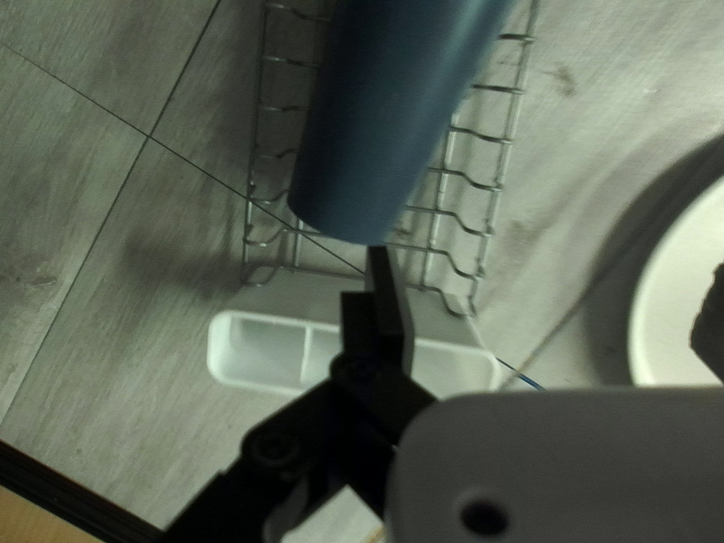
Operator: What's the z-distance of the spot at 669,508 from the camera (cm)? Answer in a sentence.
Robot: The spot at 669,508 sits 6.6 cm from the camera.
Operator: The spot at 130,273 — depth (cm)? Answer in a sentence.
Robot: The estimated depth of the spot at 130,273 from the camera is 39.2 cm.
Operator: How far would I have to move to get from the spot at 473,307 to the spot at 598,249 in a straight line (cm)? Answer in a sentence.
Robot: The 3D distance between the spot at 473,307 and the spot at 598,249 comes to 9.5 cm.
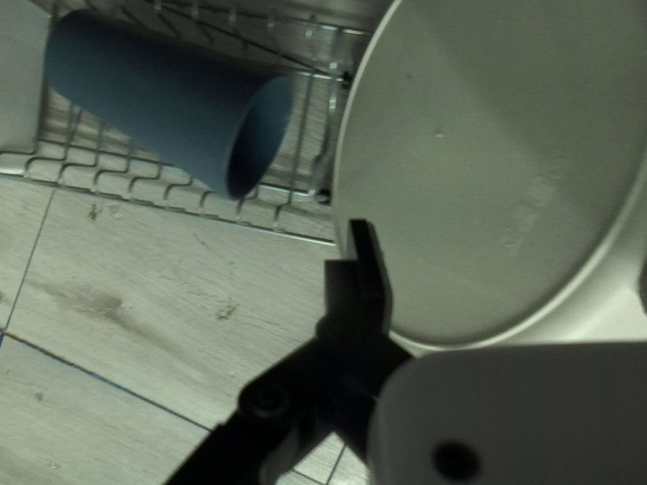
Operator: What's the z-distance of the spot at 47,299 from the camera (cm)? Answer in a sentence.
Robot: The spot at 47,299 sits 41.5 cm from the camera.
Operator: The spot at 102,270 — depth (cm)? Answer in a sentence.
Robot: The estimated depth of the spot at 102,270 from the camera is 40.7 cm.
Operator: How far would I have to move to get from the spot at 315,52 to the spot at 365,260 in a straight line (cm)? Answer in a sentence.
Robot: The 3D distance between the spot at 315,52 and the spot at 365,260 comes to 29.0 cm.
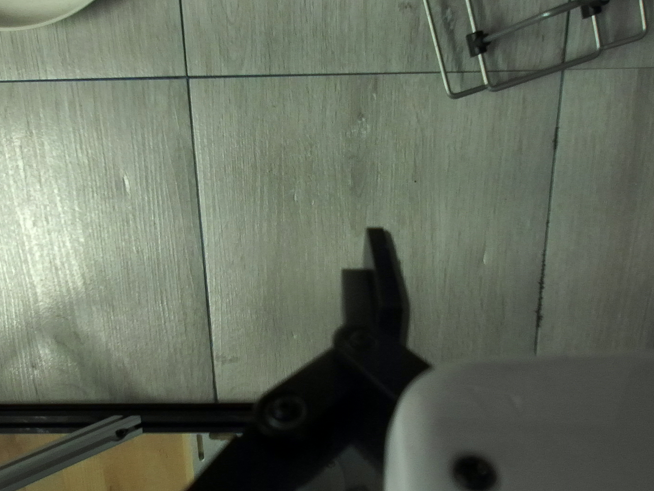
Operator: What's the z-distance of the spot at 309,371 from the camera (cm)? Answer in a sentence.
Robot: The spot at 309,371 sits 10.7 cm from the camera.
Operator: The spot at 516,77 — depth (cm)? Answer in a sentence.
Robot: The estimated depth of the spot at 516,77 from the camera is 39.8 cm.
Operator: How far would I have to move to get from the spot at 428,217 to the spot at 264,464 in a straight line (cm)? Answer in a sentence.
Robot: The 3D distance between the spot at 428,217 and the spot at 264,464 comes to 36.4 cm.
